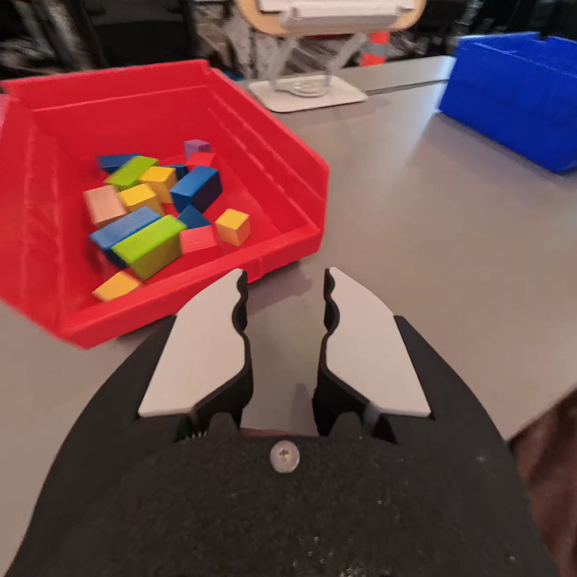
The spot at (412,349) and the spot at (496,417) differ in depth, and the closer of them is the spot at (412,349).
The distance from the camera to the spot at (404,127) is 450 millimetres.
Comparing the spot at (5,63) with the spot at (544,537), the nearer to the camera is the spot at (544,537).
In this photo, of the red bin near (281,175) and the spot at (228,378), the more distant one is the red bin near (281,175).
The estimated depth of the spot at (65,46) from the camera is 1591 millimetres.
